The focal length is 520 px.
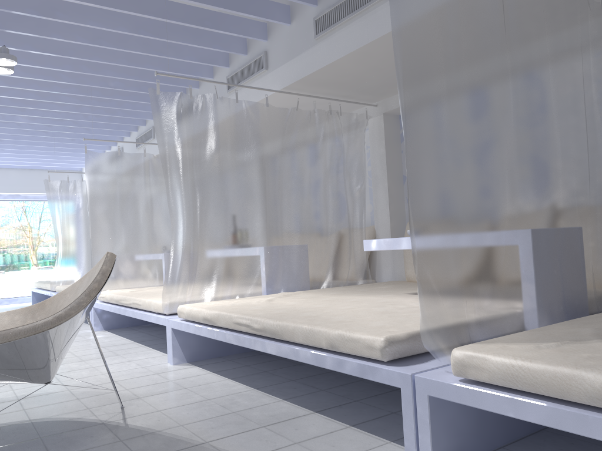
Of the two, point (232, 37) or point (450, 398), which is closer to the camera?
point (450, 398)

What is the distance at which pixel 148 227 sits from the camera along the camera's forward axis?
5.71 metres

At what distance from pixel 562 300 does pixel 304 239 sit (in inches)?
89.4

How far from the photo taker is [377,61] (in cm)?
366

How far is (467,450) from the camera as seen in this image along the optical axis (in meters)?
1.70

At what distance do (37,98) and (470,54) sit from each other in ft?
16.4

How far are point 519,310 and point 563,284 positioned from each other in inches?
12.5

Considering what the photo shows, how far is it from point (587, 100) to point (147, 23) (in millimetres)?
3208

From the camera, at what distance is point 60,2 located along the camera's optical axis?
375 centimetres

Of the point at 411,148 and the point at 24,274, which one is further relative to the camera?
the point at 24,274

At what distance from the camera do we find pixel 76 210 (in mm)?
7351

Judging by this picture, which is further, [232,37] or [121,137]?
[121,137]

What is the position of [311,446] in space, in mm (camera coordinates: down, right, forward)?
(805, 37, 1897)

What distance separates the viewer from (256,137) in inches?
155

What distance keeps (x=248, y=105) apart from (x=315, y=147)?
67 cm

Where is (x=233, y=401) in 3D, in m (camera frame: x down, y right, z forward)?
(0.85, -0.33, 2.53)

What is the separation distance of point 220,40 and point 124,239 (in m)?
2.35

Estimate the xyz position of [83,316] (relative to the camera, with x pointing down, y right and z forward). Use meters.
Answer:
(0.39, -0.93, 2.22)

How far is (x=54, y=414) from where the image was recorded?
8.09 ft

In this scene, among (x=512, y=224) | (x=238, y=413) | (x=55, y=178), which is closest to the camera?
(x=512, y=224)

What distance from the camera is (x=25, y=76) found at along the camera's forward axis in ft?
15.9

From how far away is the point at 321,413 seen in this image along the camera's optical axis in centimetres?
227

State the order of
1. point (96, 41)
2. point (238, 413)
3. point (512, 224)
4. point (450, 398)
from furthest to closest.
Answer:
point (96, 41) > point (238, 413) > point (512, 224) > point (450, 398)
